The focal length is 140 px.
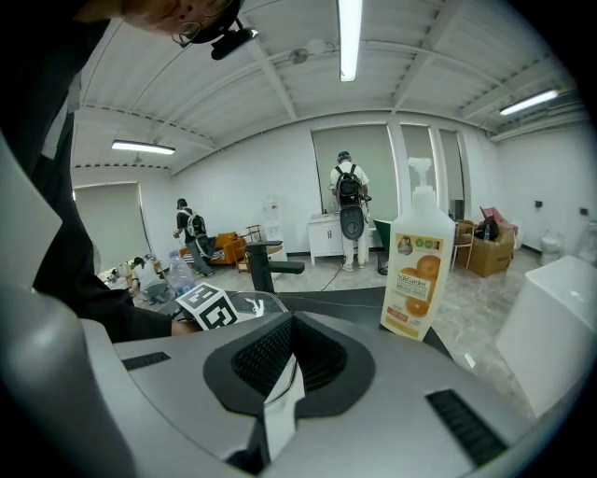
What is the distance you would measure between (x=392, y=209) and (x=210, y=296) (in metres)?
3.079

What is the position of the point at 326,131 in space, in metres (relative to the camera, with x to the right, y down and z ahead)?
(0.605, -2.168, 2.276)

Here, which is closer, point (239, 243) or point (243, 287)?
point (243, 287)

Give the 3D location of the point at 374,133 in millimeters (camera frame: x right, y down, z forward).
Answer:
(1542, -2128, 2099)

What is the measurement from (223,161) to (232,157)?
260mm

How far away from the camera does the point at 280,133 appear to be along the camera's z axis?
237.0 centimetres

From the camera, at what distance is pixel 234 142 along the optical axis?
8.152ft

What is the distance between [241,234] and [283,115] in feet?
8.503

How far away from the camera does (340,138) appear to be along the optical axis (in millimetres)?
2266

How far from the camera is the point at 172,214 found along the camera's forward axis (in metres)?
3.086

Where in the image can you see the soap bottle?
(421,272)

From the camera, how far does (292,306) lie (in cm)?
36.7

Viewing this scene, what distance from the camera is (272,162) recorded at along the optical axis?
8.321 ft

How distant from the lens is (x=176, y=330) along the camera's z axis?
0.148m

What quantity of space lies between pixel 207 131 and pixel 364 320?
3.509 meters

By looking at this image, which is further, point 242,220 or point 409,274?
point 242,220

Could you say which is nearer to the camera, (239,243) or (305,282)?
(305,282)

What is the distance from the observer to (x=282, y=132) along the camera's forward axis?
7.721 feet
